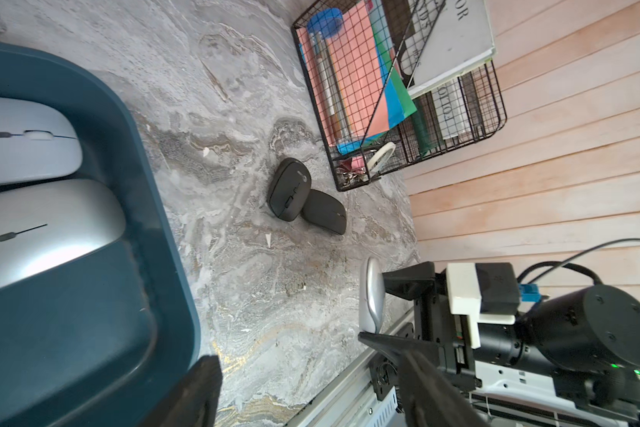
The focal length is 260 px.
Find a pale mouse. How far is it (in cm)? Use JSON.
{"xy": [7, 139], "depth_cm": 17.7}
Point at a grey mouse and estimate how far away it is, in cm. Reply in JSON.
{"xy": [27, 234], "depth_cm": 17.7}
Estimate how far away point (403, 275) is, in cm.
29.1
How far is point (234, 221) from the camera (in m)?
0.324
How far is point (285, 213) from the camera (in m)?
0.366
